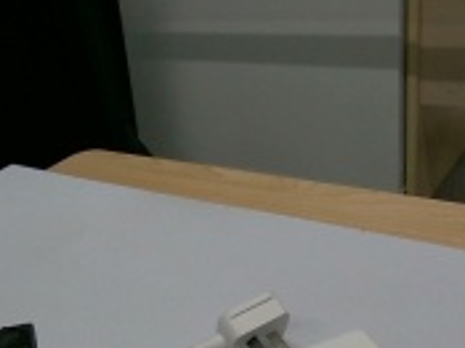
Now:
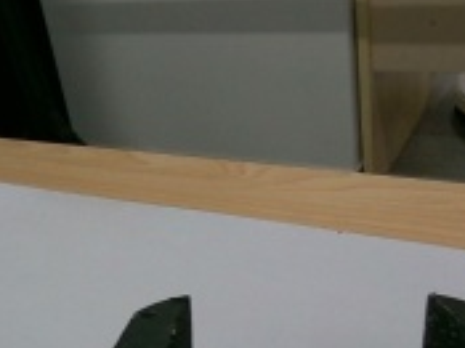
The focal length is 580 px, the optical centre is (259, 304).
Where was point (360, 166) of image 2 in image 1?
[403, 189]
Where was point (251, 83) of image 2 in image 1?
[307, 111]
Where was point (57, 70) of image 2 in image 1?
[132, 90]
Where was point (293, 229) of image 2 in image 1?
[331, 228]
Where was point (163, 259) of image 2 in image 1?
[237, 242]
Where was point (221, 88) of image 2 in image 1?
[280, 114]
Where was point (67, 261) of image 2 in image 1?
[169, 241]
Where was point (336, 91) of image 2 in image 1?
[384, 122]
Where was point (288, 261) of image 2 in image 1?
[325, 248]
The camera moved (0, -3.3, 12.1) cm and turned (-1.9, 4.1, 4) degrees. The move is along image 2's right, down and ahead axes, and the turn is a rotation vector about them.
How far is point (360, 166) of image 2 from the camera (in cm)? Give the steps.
Same point in image 1: (403, 189)
Lens distortion: small
With the camera's turn undone = (403, 189) rotated by (1.9, -4.1, -4) degrees = (352, 162)
Shift in x = 352 - 360 = -8 px, too small to triangulate
Depth by eye: about 146.7 cm
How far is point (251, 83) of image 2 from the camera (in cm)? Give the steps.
Same point in image 1: (307, 111)
Lens distortion: small
With the camera's turn undone = (307, 111) rotated by (1.9, -4.1, -4) degrees = (251, 88)
Shift in y = 88 - 83 = 5 px, too small to triangulate
Depth by eye: about 142.6 cm
